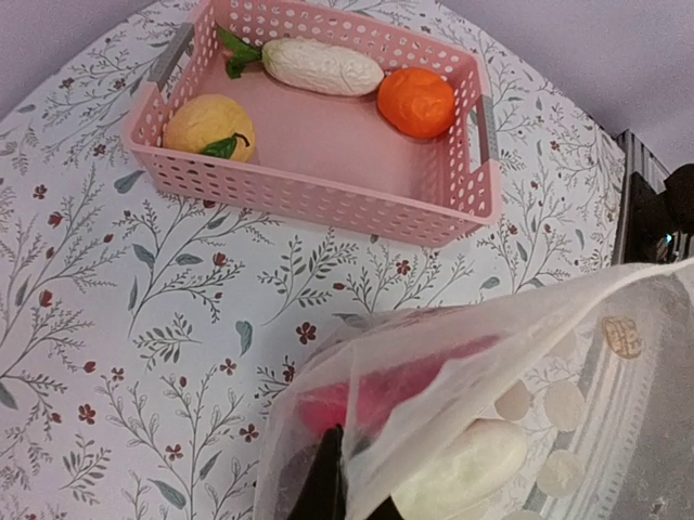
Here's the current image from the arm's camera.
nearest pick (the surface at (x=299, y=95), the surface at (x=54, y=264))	the surface at (x=54, y=264)
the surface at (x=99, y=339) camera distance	25.0 centimetres
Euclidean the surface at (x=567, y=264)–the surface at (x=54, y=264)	53.0 centimetres
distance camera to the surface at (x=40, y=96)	30.0 centimetres
